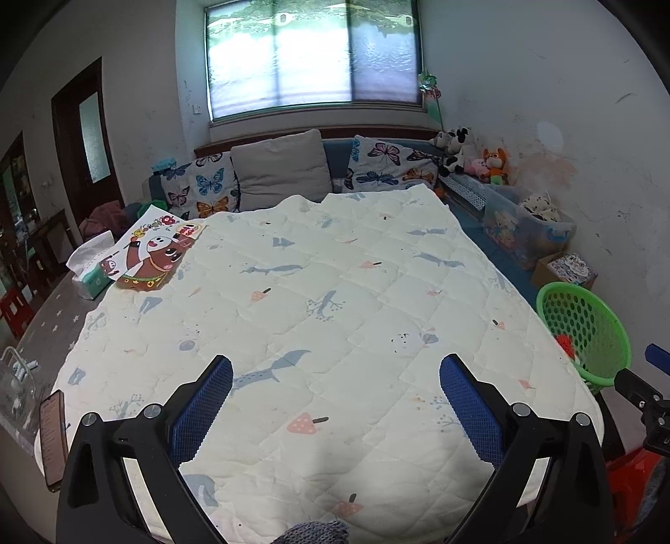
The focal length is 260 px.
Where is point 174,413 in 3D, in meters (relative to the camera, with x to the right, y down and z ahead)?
(-0.051, 0.042, 0.064)

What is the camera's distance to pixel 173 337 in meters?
0.308

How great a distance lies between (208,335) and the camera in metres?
0.310

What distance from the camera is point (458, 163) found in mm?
1382

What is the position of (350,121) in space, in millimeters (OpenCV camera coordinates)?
(144, -1477, 2005)

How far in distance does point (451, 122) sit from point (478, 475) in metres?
2.187

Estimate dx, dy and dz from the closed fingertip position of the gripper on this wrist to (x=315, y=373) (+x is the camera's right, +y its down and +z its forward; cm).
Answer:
(-1.9, 5.9, 13.3)

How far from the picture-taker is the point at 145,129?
52.06 inches

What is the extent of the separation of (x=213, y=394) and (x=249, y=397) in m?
0.173

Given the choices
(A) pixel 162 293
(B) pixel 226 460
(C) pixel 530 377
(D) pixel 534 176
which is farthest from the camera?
(D) pixel 534 176

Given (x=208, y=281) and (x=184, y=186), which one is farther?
(x=184, y=186)

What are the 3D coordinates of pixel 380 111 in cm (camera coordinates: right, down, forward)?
(42.2, -159.1, 195.7)

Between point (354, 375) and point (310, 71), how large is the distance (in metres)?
2.566

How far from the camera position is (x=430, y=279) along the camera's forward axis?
378 mm

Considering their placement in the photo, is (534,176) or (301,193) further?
(301,193)

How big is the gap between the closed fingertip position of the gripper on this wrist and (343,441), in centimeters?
12.7

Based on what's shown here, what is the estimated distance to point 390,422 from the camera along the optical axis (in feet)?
0.698

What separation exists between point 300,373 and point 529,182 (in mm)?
1439

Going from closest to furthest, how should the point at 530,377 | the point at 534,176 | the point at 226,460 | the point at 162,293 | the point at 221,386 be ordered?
the point at 221,386 < the point at 226,460 < the point at 530,377 < the point at 162,293 < the point at 534,176

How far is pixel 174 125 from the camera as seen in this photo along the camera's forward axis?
1.386 m

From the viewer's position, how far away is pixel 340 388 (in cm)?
24.6

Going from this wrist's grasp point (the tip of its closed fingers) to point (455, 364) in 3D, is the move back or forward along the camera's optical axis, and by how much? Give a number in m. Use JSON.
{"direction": "back", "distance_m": 0.034}

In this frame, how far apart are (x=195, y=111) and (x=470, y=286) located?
7.654 feet

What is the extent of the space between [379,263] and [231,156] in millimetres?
1502

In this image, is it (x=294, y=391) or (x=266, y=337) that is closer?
(x=294, y=391)

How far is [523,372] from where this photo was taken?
23.2cm

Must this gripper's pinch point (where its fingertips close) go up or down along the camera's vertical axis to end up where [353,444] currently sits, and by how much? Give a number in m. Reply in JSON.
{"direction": "down", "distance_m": 0.107}
